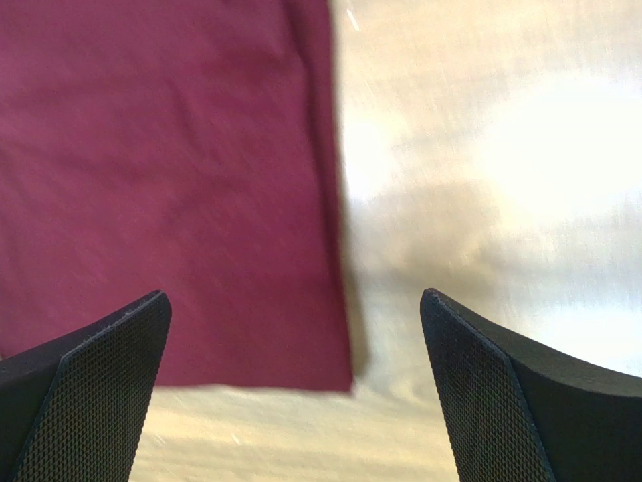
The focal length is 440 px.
[INFO] more remote of the point at column 191, row 278 and the point at column 522, row 369: The point at column 191, row 278.
[INFO] Distance (the point at column 417, row 152, the point at column 191, row 278): 14.0 centimetres.
[INFO] the point at column 576, row 130 or the point at column 231, row 300 farther away: The point at column 231, row 300.
[INFO] dist the point at column 522, row 369 to the point at column 225, row 222: 18.0 centimetres.
[INFO] the point at column 225, row 222 camera depth: 23.4 centimetres.
[INFO] the point at column 417, row 152 camera range: 21.5 centimetres.
[INFO] the point at column 340, row 122 z distance from camera: 22.5 centimetres.
